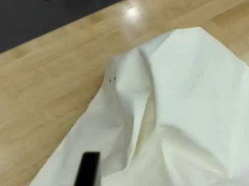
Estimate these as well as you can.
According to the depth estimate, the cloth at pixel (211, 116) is 445 mm from the camera.
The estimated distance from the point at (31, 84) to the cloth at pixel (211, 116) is 242 mm.
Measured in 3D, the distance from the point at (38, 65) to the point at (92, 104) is 97 mm.
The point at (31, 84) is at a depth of 505 mm.
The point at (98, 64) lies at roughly 532 mm from the camera.
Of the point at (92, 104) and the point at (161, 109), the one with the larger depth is the point at (92, 104).
